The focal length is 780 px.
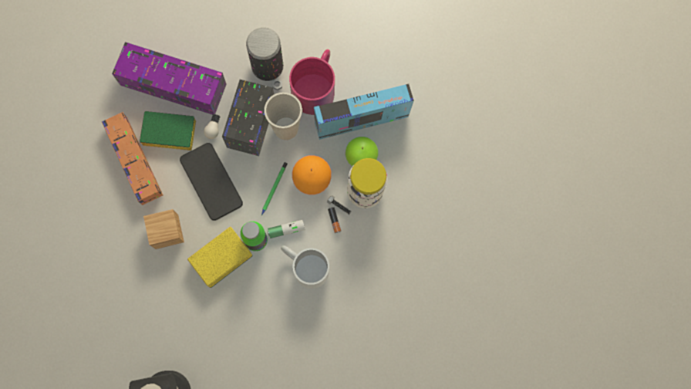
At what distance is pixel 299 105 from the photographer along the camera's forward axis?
146.7 cm

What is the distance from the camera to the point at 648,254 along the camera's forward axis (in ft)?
5.050

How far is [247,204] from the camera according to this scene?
5.051ft

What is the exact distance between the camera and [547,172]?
1.570m

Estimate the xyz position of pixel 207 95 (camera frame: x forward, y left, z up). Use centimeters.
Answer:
(151.7, 27.0, 19.3)

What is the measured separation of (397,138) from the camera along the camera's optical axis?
1.577 m

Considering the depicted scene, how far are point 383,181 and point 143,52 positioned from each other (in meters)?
0.544

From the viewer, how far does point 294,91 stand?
149.9 cm

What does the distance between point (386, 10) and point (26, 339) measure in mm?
970

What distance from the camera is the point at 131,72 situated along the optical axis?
1.523 meters

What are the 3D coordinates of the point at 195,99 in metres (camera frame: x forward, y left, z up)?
(1.514, 0.292, 0.185)

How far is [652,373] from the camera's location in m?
1.489

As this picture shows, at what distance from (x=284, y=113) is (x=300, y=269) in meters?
0.313

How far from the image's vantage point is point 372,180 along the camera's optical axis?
142.4 centimetres

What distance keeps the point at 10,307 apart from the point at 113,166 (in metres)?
0.331

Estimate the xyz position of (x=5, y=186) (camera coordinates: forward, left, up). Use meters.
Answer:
(1.535, 0.670, 0.016)

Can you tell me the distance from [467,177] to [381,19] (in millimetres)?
380

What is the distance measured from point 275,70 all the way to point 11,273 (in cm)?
64.4
